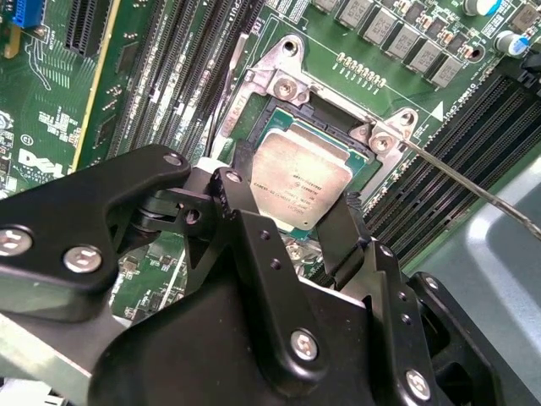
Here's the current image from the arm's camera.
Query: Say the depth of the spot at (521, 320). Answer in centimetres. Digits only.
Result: 12.9
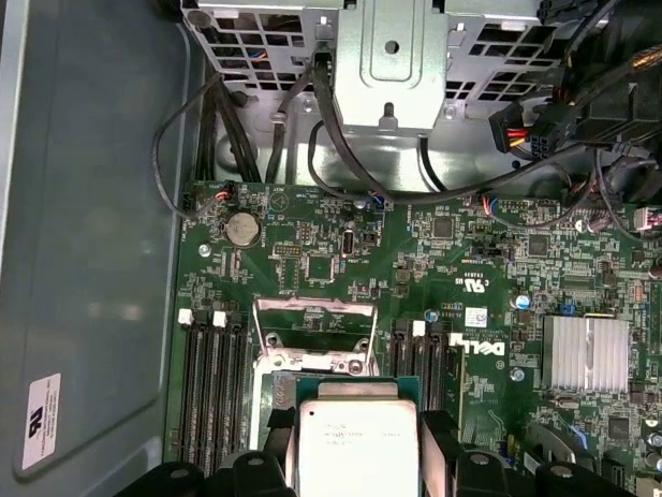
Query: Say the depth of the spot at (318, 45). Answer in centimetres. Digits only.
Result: 22.0
